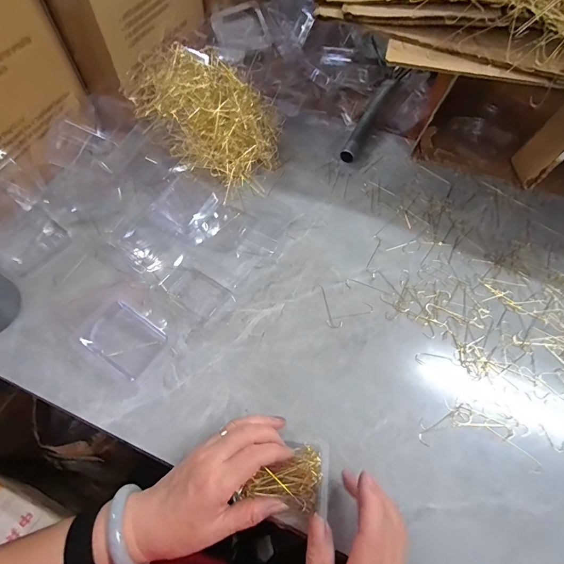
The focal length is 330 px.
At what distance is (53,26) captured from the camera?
44.5 centimetres

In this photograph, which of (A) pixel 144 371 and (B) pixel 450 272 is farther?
(B) pixel 450 272

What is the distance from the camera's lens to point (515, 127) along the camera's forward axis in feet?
2.08

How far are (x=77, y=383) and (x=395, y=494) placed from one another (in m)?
0.35

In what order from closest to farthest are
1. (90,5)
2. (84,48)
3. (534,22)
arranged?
(534,22), (90,5), (84,48)

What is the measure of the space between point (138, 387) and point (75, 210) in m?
0.28

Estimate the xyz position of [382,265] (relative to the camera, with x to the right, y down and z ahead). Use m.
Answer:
(0.138, -0.023, 0.458)

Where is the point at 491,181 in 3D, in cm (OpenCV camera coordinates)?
(35.2, -16.9, 56.0)

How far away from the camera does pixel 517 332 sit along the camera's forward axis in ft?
1.37

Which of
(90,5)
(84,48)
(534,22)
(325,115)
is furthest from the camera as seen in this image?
(325,115)

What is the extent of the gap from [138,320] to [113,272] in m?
0.08

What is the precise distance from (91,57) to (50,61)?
0.05 meters

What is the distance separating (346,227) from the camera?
0.49 metres

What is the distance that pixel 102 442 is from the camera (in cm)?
62.2

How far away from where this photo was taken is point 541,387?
384 millimetres

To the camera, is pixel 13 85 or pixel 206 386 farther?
pixel 13 85

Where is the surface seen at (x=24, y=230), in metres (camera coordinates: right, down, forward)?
(-0.346, -0.069, 0.447)

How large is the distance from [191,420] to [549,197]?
2.079ft

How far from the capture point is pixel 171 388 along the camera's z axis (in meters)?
0.36

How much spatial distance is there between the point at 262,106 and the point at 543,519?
0.60m

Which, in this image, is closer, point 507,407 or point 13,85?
point 507,407

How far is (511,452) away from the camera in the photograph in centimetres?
35.1

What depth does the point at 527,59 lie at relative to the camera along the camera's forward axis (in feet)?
1.13
